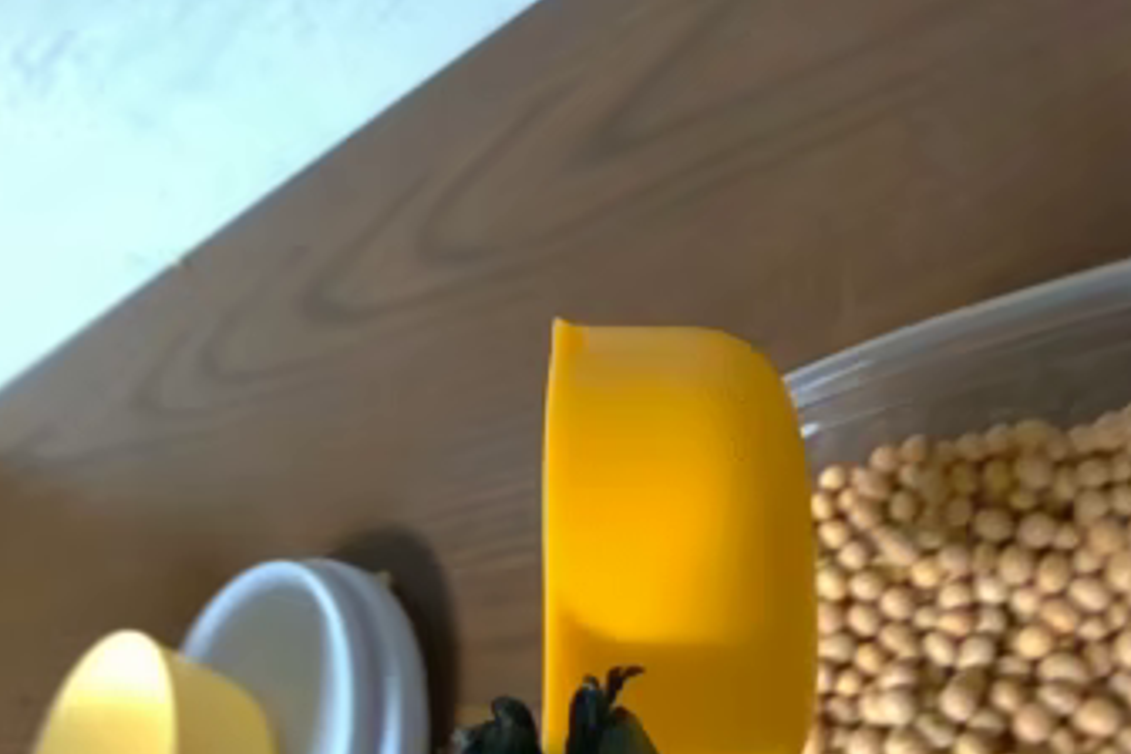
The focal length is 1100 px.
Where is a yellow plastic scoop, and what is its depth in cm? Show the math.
Position in the image: (674, 449)
Edges: (548, 566), (814, 569)
Apparent size = sqrt((814 - 548)^2 + (569 - 566)^2) = 266 px
Actual size: about 3.1 cm
Depth = focal length * actual size / apparent size = 1100 * 3.1 / 266 = 12.8 cm
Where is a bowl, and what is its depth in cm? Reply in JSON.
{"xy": [126, 678], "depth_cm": 39.6}
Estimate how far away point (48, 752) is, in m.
0.400
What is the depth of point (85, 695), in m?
0.398
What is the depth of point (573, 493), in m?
0.124
